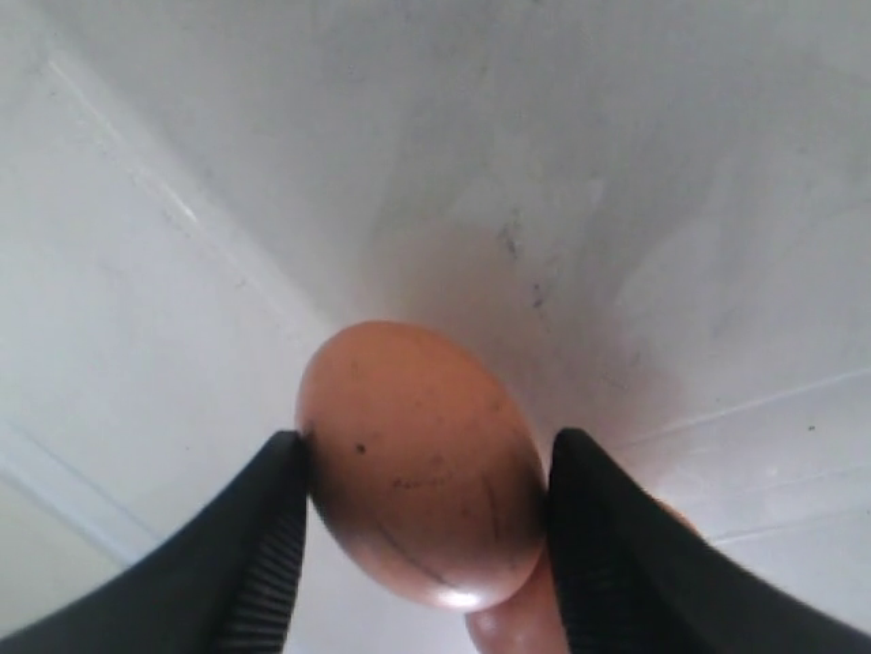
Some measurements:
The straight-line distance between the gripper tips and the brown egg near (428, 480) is 0.013 m.
